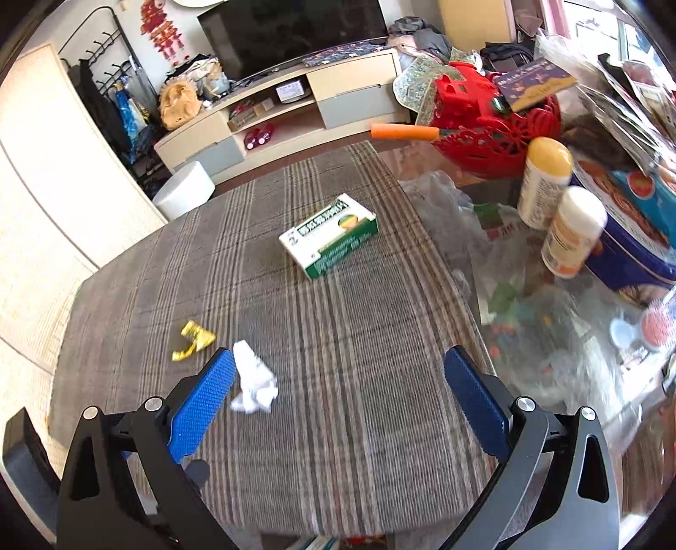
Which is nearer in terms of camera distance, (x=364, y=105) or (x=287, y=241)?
(x=287, y=241)

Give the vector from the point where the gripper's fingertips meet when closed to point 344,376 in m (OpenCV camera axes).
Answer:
(0.005, 0.046, 0.081)

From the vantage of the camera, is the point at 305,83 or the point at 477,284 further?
the point at 305,83

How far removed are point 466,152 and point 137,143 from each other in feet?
6.859

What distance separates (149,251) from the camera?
17.91 inches

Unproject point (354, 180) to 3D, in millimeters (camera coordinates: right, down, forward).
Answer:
(25, -144, 366)

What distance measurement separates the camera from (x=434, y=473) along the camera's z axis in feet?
0.467

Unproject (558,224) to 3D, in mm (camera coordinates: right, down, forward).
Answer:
(205, -51, 173)

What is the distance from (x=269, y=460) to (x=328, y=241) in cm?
22.1

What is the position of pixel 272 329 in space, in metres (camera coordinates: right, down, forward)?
(-0.067, 0.052, 0.257)

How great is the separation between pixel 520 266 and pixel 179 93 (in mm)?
1736

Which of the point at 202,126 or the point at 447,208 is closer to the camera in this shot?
the point at 447,208

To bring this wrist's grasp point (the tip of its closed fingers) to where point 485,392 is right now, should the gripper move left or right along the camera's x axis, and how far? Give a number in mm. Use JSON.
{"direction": "right", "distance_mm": 49}

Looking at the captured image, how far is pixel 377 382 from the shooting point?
199 millimetres

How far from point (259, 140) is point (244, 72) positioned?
0.538 meters

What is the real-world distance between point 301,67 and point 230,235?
4.083 feet

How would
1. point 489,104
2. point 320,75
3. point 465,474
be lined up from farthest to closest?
point 320,75
point 489,104
point 465,474

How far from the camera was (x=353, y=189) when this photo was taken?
1.162 ft

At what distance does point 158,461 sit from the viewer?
0.042 meters

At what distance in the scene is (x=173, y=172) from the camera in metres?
1.309

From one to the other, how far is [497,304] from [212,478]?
0.380 meters

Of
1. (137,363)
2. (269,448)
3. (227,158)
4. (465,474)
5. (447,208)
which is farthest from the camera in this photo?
(227,158)

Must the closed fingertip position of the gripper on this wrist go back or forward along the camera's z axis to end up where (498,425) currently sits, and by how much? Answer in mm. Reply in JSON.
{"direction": "back", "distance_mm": 70}

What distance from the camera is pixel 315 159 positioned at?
0.442 m

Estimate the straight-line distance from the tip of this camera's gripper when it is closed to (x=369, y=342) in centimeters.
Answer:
9.8

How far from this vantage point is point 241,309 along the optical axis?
0.934ft

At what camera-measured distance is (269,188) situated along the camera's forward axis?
0.425 m
